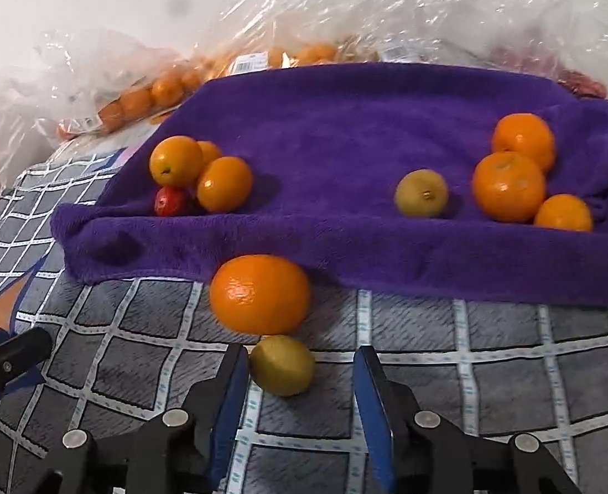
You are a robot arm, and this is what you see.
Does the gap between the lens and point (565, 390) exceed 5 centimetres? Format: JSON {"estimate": true}
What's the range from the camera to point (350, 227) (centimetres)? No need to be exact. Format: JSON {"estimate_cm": 13}
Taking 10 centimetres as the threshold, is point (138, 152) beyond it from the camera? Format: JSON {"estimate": true}
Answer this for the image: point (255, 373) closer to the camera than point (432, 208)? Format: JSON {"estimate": true}
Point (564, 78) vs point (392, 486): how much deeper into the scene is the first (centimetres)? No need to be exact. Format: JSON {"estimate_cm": 17}
